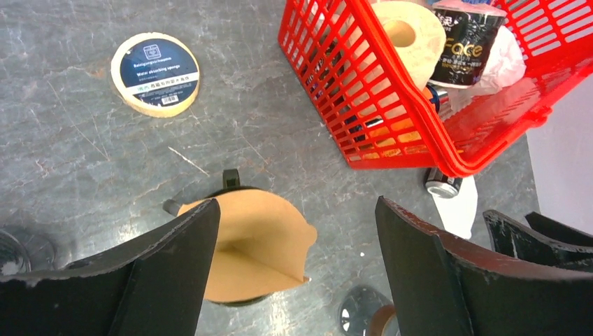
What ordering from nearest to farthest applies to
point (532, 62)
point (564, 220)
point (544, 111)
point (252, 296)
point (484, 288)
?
point (484, 288), point (252, 296), point (544, 111), point (532, 62), point (564, 220)

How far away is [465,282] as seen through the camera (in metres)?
0.071

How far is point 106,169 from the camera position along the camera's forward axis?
0.393 metres

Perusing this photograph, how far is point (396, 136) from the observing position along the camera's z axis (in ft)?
1.139

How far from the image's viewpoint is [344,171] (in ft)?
1.681

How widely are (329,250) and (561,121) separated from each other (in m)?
0.616

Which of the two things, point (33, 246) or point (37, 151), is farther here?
point (37, 151)

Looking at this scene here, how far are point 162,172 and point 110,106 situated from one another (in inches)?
4.44

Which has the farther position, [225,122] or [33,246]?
[225,122]

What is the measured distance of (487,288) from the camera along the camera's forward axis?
6.3 centimetres

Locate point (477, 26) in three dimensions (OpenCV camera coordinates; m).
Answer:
(0.246, -0.199, 0.417)

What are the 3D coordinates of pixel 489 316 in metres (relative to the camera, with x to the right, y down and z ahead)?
(0.039, 0.031, 0.062)

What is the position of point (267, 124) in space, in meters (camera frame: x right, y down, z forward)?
(-0.053, -0.069, 0.478)

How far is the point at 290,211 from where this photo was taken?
10.48 inches

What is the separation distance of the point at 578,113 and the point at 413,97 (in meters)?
0.610

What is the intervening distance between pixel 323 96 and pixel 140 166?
27.6 centimetres

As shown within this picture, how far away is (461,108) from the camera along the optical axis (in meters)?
0.520

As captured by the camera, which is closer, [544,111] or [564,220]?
[544,111]

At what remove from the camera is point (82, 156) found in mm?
385

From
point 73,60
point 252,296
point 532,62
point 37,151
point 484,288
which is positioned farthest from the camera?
point 532,62

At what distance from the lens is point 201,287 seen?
121 mm

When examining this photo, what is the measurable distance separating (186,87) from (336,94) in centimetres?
20.4

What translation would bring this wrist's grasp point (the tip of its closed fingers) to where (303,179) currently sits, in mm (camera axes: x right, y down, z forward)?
(5, -1, 335)

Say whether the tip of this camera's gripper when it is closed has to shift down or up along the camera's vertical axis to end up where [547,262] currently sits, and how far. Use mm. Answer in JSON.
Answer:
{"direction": "down", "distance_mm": 75}

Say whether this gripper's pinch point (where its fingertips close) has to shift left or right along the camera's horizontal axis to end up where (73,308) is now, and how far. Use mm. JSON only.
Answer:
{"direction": "left", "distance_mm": 39}

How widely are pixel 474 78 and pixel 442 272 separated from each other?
0.461 meters

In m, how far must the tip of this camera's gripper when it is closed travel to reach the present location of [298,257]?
0.118
